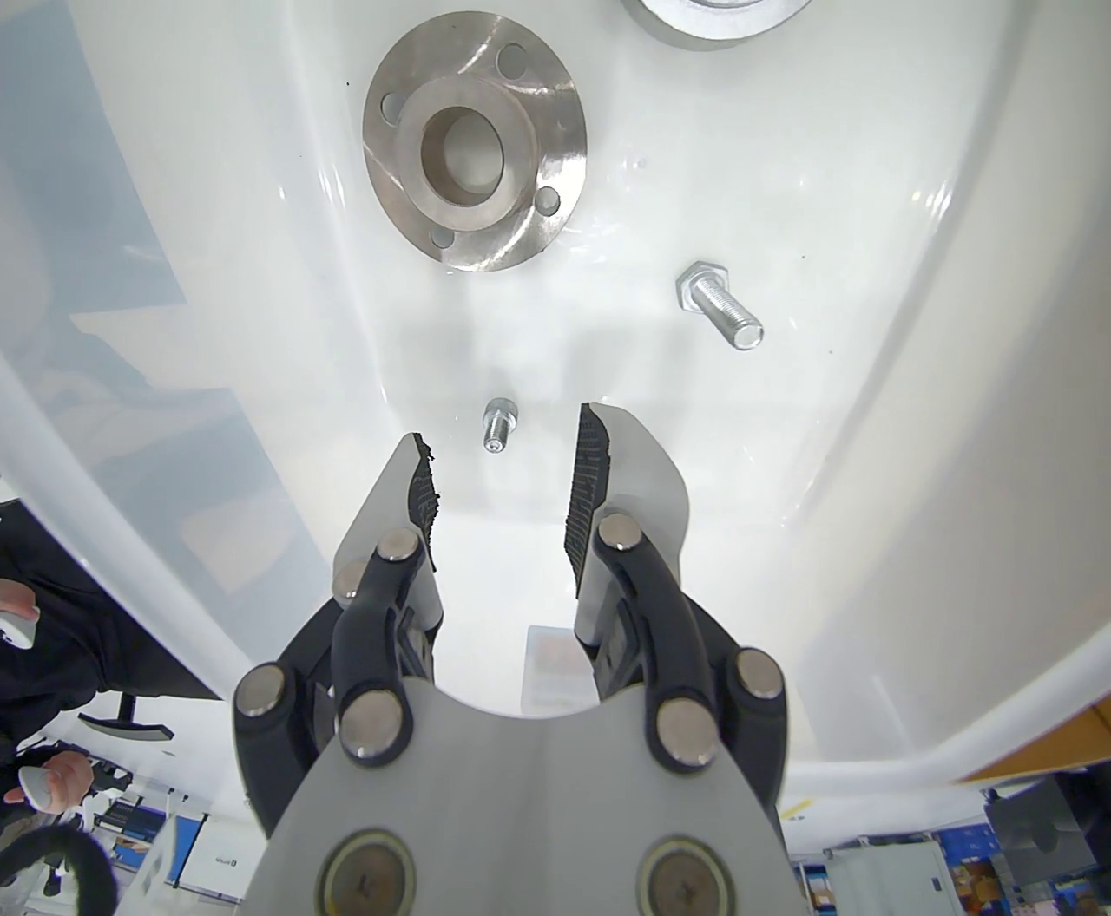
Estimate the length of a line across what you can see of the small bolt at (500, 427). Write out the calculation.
Actual size ≈ 2.0 cm
Edges: (500, 397), (500, 452)
Apparent size = 452 - 397 = 55 px
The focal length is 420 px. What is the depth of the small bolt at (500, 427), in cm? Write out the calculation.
Depth = focal length · actual size / apparent size = 420 · 2.0 / 55 = 15.3 cm
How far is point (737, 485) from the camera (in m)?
0.17
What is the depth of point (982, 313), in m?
0.12
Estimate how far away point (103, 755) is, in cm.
359.5
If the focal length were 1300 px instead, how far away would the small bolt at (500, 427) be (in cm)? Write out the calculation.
Depth = focal length · actual size / apparent size = 1300 · 2.0 / 55 = 47.3 cm
